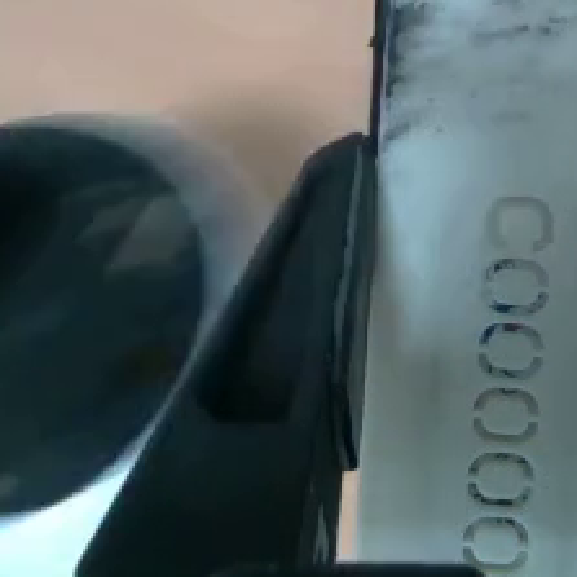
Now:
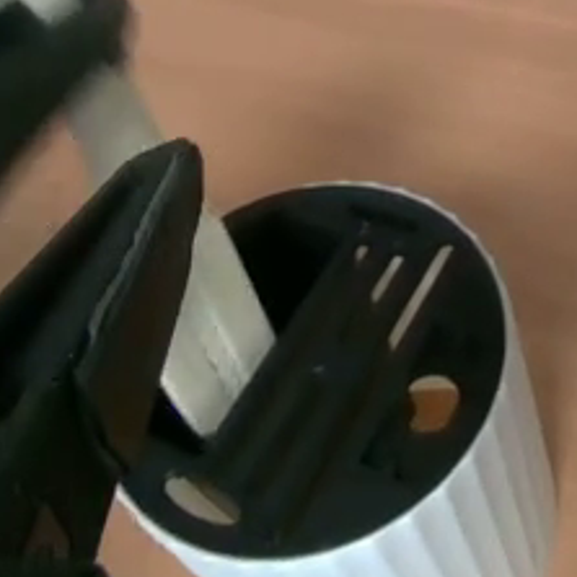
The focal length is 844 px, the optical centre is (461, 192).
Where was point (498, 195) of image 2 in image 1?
[307, 133]
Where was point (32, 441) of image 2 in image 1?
on the gripper
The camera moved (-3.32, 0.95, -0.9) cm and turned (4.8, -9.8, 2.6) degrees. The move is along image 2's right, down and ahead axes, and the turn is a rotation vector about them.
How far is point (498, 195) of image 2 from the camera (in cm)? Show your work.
Same point in image 1: (307, 133)
Lens distortion: small
Corrected for the turn = (307, 133) rotated by (-4.8, 9.8, -2.6) degrees = (452, 208)
Disparity in x = 452 - 498 = -46 px
Pixels from centre = 452 - 461 = -9 px
Depth = (focal length · move right - pixels from centre · move ahead) / disparity = (844 · (-3.32) - (-9) · (-0.9)) / (-46) = (-2802.08 - 8.1) / (-46) = -2810.18 / (-46) = 61.1 cm
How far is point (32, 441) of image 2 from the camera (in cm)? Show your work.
Same point in image 1: it moves with the camera, so can't triangulate
Depth by eye ≈ 7.8 cm
